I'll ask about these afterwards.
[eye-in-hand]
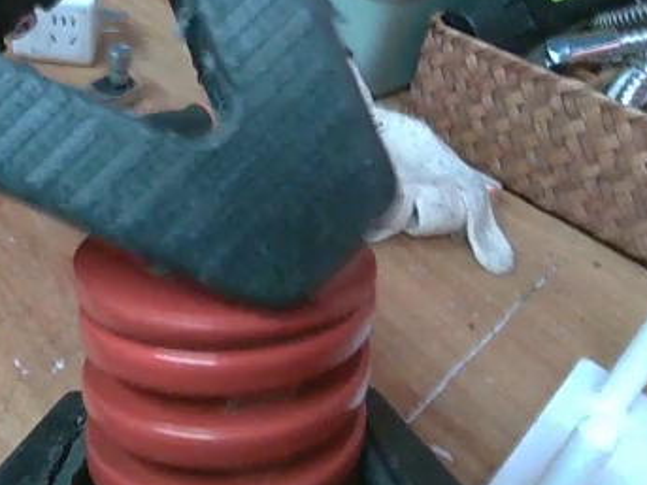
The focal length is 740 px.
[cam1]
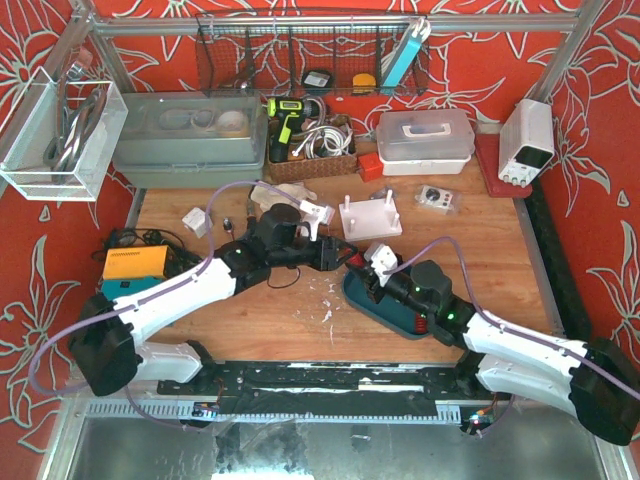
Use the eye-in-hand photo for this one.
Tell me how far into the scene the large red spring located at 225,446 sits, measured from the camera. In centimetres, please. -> Somewhere near 6.7 centimeters.
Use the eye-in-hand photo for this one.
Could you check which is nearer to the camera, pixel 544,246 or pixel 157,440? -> Looks like pixel 157,440.
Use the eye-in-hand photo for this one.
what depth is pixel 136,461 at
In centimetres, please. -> I'd estimate 7.1 centimeters.
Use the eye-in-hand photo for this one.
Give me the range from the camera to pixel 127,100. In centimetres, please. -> Its depth is about 47.6 centimeters.
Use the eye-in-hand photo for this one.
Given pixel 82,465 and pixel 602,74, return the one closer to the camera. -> It's pixel 82,465.
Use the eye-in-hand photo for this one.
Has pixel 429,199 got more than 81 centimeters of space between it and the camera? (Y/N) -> N
